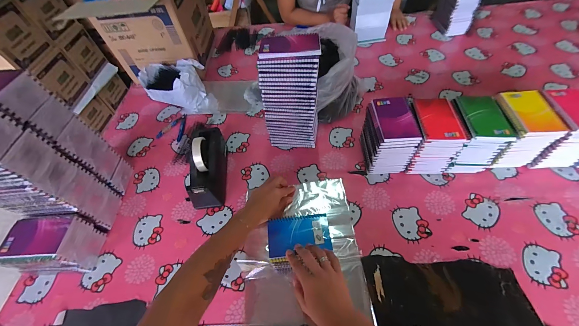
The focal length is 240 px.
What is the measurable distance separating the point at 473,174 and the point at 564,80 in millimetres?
557

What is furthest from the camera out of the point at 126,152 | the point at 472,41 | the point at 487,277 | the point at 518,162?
the point at 472,41

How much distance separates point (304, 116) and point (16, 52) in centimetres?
198.3

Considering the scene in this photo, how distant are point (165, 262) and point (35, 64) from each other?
6.177 ft

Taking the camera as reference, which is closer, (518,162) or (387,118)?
(387,118)

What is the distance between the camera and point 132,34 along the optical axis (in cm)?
83.6

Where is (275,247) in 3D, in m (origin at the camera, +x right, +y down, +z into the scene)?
(-0.029, 0.175, 0.507)

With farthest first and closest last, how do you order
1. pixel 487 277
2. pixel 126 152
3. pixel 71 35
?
pixel 71 35, pixel 126 152, pixel 487 277

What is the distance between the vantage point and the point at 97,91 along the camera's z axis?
1.938 m

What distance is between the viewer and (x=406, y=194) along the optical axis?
2.029 feet

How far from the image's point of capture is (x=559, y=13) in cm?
106.4

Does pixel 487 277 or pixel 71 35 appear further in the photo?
pixel 71 35

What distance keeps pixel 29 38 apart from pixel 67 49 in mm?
260

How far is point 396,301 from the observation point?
488mm

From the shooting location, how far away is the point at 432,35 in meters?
1.043

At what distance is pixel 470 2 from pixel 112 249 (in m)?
1.413

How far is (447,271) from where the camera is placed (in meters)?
0.509

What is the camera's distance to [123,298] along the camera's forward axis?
1.737ft

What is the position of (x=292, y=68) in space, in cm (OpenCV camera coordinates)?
(0.7, -20.6, 53.3)

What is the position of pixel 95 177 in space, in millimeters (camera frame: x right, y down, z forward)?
(-474, 34, 598)

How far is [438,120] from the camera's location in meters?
0.565

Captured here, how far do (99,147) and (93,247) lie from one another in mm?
247
